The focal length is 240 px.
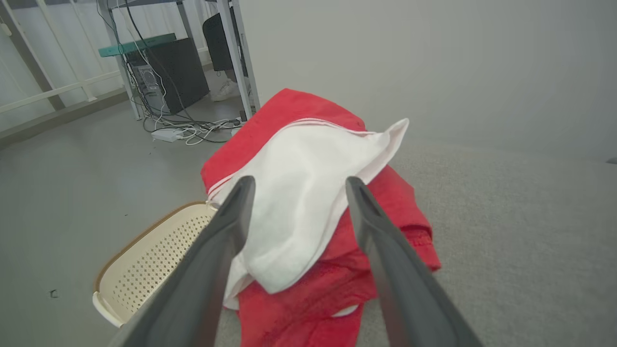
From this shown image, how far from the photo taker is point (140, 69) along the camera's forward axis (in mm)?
1339

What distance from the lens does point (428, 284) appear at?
0.194 ft

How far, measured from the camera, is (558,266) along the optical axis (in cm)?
17.0

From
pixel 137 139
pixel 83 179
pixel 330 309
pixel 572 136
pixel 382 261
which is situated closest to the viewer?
pixel 382 261

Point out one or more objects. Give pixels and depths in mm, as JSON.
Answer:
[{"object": "dark computer case", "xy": [168, 72], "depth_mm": 1378}]

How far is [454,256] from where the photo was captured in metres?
0.192

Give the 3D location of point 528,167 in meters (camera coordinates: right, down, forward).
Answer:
(0.262, 0.000, 0.272)

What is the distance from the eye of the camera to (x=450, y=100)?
574 millimetres

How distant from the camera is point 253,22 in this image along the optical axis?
0.715 m

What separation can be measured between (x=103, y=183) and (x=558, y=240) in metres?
1.369

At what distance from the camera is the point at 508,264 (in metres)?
0.179

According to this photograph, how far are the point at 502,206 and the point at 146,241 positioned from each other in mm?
706

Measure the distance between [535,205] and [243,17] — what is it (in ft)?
2.703

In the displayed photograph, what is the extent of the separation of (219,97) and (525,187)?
1.791 metres

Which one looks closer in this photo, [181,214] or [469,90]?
[469,90]

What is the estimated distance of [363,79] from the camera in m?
0.652

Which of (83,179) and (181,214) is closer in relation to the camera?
(181,214)

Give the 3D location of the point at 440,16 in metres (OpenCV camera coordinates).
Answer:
(0.286, -0.327, 0.495)
